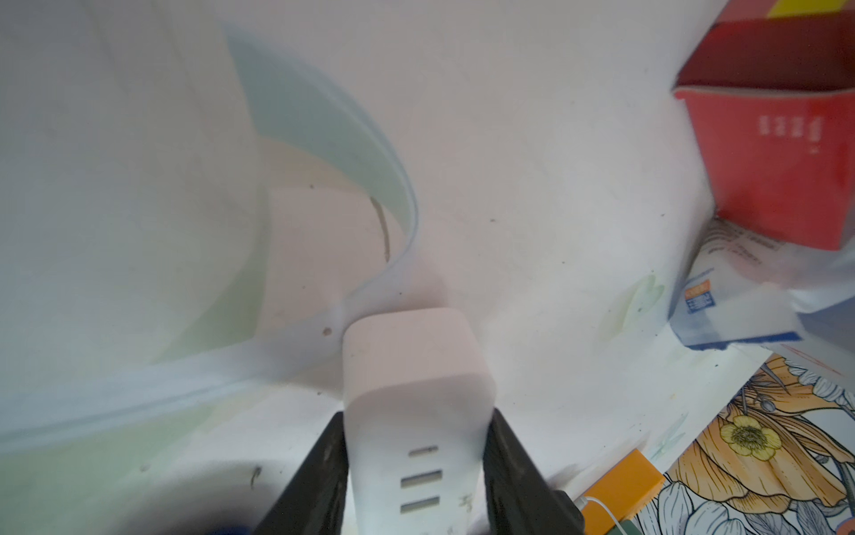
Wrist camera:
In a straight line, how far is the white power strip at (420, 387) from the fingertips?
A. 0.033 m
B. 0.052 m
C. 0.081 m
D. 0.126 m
A
